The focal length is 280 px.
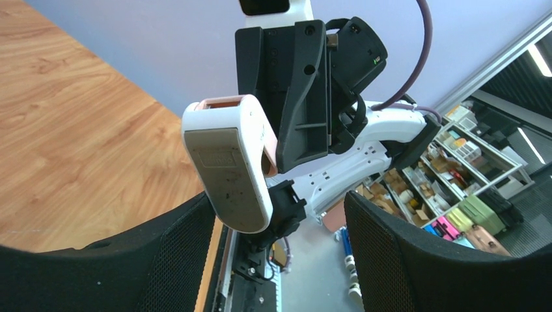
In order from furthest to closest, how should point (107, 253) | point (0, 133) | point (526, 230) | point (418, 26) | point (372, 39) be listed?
point (526, 230), point (418, 26), point (0, 133), point (372, 39), point (107, 253)

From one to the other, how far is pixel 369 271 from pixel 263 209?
4.9cm

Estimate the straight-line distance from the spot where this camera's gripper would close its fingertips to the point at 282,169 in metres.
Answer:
0.013

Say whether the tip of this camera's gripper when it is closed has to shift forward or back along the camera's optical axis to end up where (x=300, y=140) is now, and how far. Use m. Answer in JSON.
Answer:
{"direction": "forward", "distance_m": 0.045}

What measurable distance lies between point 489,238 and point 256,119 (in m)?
4.405

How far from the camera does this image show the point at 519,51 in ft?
2.203

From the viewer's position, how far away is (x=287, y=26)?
0.218 metres

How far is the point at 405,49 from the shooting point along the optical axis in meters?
0.686

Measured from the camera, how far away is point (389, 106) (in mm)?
457

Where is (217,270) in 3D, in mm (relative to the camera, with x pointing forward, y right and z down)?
(478, -109, 190)

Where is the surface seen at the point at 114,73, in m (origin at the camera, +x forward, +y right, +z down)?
(0.652, -0.391, -0.201)

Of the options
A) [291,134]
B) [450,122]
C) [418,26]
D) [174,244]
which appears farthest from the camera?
[450,122]

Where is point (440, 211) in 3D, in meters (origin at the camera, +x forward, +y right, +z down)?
(4.192, 2.394, 0.792)

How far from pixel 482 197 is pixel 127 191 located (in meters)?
4.639

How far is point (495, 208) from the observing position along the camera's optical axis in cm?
372.0

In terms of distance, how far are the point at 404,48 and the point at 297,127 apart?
634 mm

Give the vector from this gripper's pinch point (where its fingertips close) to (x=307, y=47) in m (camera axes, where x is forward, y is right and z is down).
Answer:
(0.049, 0.020, -0.098)

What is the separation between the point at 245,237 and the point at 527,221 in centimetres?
431.4

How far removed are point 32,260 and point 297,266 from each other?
65.2 centimetres

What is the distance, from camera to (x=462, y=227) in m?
3.818

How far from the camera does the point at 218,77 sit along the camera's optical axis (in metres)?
0.725

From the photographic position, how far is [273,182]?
733 mm

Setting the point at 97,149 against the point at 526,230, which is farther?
the point at 526,230

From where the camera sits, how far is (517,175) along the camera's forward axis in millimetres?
3732

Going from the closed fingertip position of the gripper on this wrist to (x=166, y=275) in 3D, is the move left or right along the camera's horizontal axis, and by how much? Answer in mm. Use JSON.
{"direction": "left", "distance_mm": 35}

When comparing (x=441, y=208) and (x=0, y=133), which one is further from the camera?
(x=441, y=208)

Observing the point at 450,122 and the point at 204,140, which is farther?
the point at 450,122
